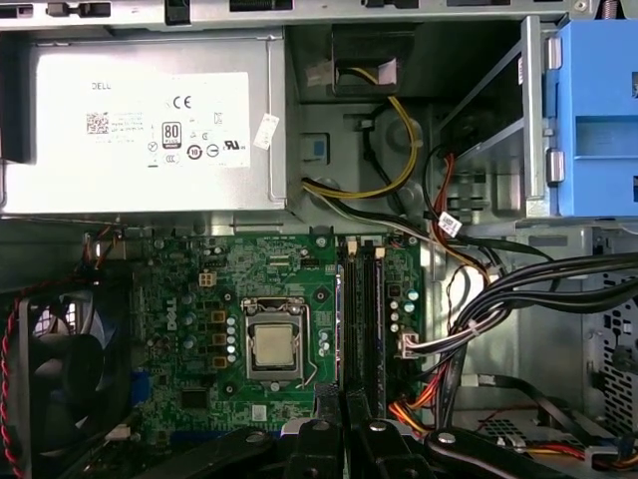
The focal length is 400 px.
(1) Find the depth of the spot at (x=67, y=464).
Solution: It's about 205 millimeters away.
(2) Determine the distance from the spot at (x=227, y=388) to the spot at (x=565, y=403).
Solution: The distance is about 278 millimeters.
(3) Can you measure the green board at (x=188, y=289) to the spot at (x=328, y=379)?
Solution: Approximately 132 millimeters.
